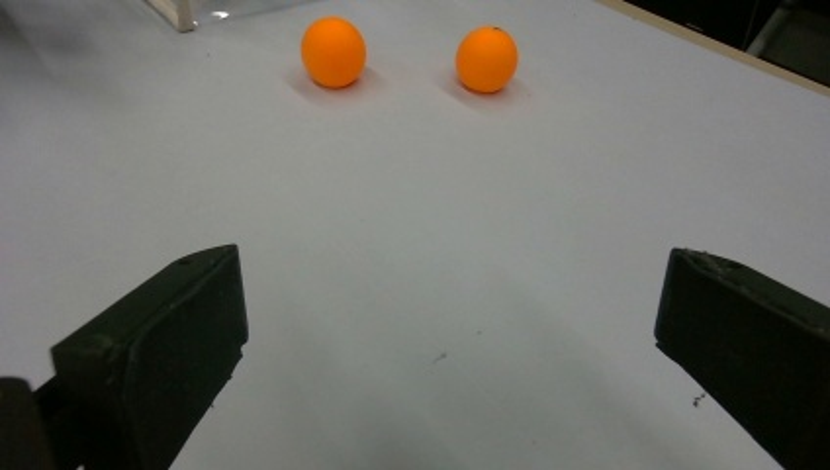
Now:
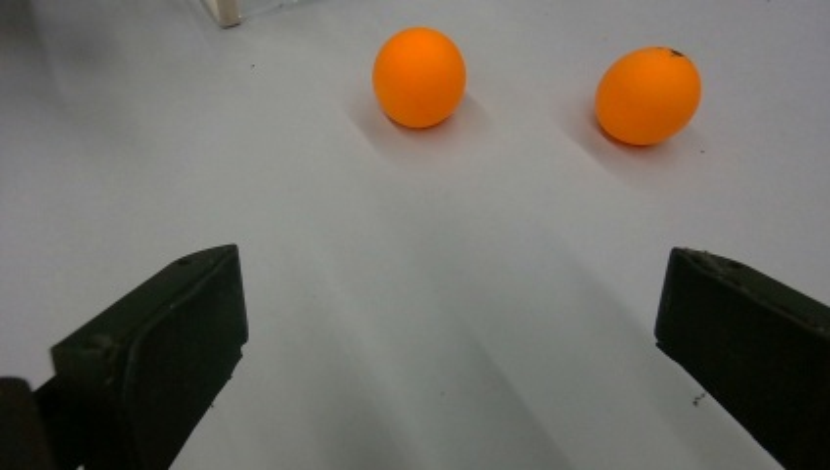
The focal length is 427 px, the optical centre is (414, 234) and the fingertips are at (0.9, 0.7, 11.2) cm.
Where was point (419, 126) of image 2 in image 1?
[339, 85]
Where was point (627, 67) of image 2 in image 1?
[471, 39]
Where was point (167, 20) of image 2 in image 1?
[135, 29]
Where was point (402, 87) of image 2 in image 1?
[323, 57]
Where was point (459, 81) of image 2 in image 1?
[362, 52]
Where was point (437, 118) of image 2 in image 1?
[351, 79]
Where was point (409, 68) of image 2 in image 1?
[327, 43]
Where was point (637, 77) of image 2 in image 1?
[477, 44]
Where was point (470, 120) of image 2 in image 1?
[373, 81]
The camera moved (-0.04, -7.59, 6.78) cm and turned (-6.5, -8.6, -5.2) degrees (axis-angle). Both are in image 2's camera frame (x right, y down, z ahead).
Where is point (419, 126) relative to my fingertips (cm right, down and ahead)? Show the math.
Same point in image 1: (339, 85)
Lens distortion: small
Without the rotation = (339, 85) rotated by (6.5, 8.6, 5.2) degrees = (418, 27)
Disparity in y = 27 - 126 = -99 px
Pixels from centre = 27 - 234 = -207 px
Depth = (focal length · move down - pixels from centre · move ahead) / disparity = (427 · (-7.59) - (-207) · 6.78) / (-99) = (-3240.93 - (-1403.46)) / (-99) = -1837.47 / (-99) = 18.6 cm
Right of the camera = (x - centre x) · depth / focal length = (419 - 414) · 18.6 / 427 = 0.2 cm
Down from the camera = (y - centre y) · depth / focal length = (126 - 234) · 18.6 / 427 = -4.7 cm
Offset = (right, down, depth) - fingertips = (0.2, -4.7, 18.6) - (0.9, 0.7, 11.2) = (-0.7, -5.4, 7.4) cm
Would the fingertips close on that exact spot? no
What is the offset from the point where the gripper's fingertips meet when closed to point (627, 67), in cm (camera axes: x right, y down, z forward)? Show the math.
Same point in image 1: (471, 39)
Lens distortion: small
Without the rotation = (471, 39) rotated by (6.5, 8.6, 5.2) degrees = (566, -22)
Disparity in y = -22 - 67 = -89 px
Pixels from centre = -22 - 234 = -256 px
Depth = (focal length · move down - pixels from centre · move ahead) / disparity = (427 · (-7.59) - (-256) · 6.78) / (-89) = (-3240.93 - (-1735.68)) / (-89) = -1505.25 / (-89) = 16.9 cm
Right of the camera = (x - centre x) · depth / focal length = (627 - 414) · 16.9 / 427 = 8.4 cm
Down from the camera = (y - centre y) · depth / focal length = (67 - 234) · 16.9 / 427 = -6.6 cm
Offset = (right, down, depth) - fingertips = (8.4, -6.6, 16.9) - (0.9, 0.7, 11.2) = (7.5, -7.3, 5.7) cm
Would the fingertips close on that exact spot? no
